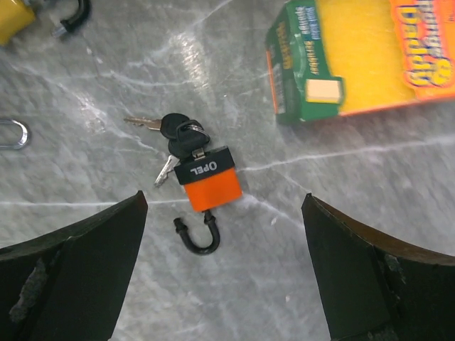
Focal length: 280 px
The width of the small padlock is 41 millimeters.
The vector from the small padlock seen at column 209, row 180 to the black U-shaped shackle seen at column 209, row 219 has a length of 37 millimeters.
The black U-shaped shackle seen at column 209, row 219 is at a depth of 233 millimeters.
